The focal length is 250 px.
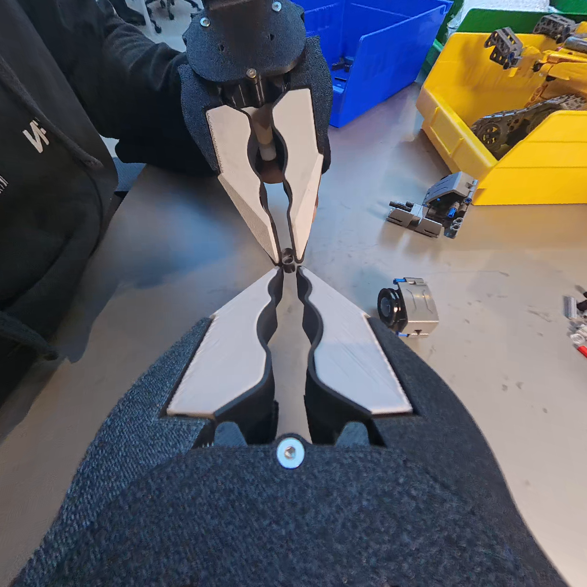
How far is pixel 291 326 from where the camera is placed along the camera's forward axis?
0.668 feet

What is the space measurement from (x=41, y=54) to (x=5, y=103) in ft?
0.269

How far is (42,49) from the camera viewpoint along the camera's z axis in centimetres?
20.4

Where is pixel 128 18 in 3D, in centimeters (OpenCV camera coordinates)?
(-173.7, -290.1, 259.8)

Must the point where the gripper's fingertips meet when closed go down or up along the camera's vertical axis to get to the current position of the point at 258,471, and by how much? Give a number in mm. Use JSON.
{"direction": "down", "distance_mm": 50}

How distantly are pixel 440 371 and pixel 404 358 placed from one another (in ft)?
0.458

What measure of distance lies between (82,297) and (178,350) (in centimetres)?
19.5

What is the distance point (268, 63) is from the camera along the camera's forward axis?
0.475 feet

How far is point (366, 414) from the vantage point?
6.3 centimetres

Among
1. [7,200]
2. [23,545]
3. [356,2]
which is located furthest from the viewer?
[356,2]

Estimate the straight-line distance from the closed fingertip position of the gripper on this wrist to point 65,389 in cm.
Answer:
18.0

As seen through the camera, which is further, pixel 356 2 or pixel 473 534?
pixel 356 2

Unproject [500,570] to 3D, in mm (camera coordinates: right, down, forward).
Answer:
(32, 43, 38)

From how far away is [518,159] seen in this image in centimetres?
23.6

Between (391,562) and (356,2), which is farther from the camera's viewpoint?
(356,2)

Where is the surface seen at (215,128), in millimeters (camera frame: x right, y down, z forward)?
(-47, -100, 149)

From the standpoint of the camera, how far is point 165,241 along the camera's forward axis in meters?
0.249

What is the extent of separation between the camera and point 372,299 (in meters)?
0.220

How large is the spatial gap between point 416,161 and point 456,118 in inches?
2.29

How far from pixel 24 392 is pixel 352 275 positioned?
0.264 m

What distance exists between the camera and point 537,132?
8.35 inches

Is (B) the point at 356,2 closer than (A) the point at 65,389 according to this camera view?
No

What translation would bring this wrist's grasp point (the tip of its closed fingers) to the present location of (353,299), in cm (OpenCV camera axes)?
(5.3, 2.0, 6.7)

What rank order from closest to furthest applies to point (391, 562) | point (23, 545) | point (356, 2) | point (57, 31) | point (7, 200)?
1. point (391, 562)
2. point (23, 545)
3. point (7, 200)
4. point (57, 31)
5. point (356, 2)

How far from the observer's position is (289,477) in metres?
0.048

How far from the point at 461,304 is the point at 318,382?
207 millimetres

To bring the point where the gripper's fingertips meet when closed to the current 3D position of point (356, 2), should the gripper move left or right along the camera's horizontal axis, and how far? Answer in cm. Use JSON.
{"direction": "right", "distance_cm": 12.0}
